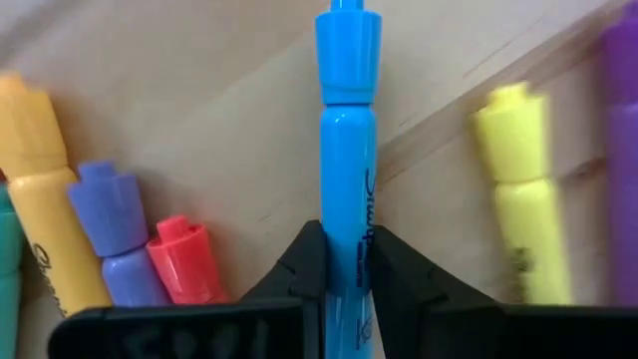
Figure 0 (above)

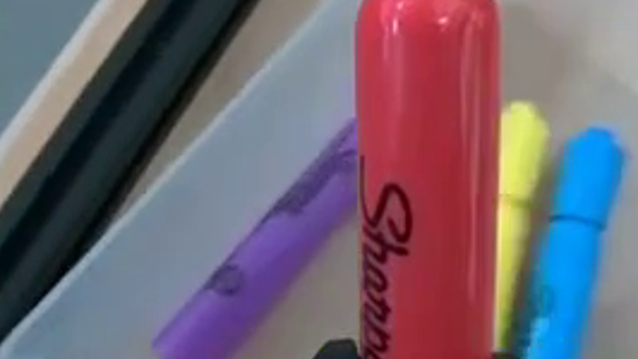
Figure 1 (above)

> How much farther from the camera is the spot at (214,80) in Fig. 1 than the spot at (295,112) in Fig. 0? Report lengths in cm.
12.2 cm
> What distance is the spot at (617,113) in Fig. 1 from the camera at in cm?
22.2 cm
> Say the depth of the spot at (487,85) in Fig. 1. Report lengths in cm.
7.7 cm
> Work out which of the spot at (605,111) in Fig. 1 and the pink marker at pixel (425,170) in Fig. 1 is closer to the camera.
The pink marker at pixel (425,170) in Fig. 1
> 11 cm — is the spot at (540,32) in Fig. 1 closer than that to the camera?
Nope
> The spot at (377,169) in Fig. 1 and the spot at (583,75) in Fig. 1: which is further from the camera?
The spot at (583,75) in Fig. 1
